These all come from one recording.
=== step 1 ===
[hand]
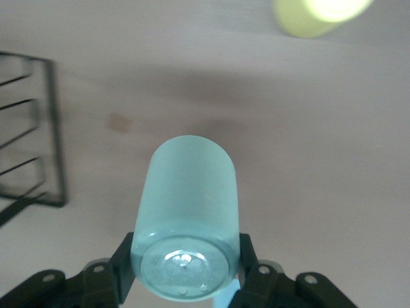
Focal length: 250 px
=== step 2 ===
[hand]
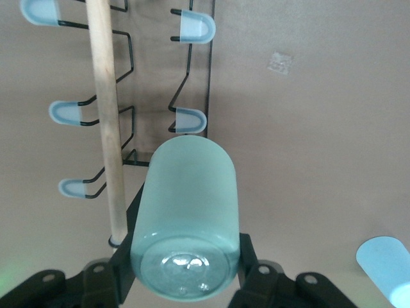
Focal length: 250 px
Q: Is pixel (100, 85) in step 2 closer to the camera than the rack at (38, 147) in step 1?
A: yes
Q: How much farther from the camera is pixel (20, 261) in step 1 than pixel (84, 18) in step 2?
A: 165mm
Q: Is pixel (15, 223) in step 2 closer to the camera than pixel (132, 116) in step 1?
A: no
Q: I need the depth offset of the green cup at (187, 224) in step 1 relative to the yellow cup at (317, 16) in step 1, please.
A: approximately -95mm
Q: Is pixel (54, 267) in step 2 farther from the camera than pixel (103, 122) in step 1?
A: yes
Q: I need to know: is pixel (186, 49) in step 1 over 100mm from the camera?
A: yes
